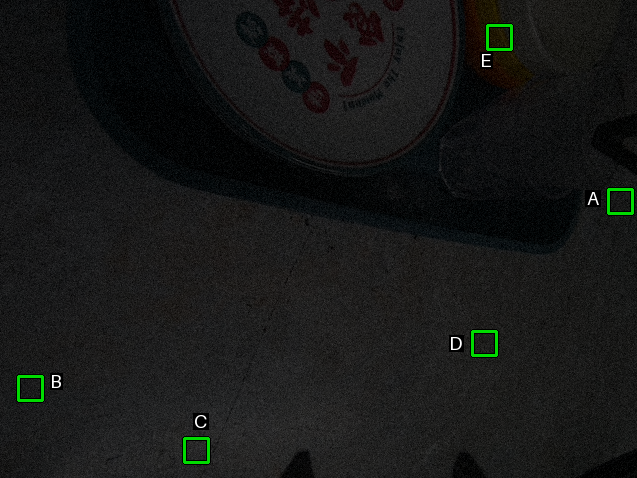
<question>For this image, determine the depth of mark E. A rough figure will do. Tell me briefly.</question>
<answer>Looks like 10 in.</answer>
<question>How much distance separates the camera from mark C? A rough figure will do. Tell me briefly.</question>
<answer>10 in from the camera.</answer>
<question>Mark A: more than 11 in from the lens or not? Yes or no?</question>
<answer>yes</answer>
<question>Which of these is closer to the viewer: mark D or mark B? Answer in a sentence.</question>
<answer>Mark B sits closer.</answer>
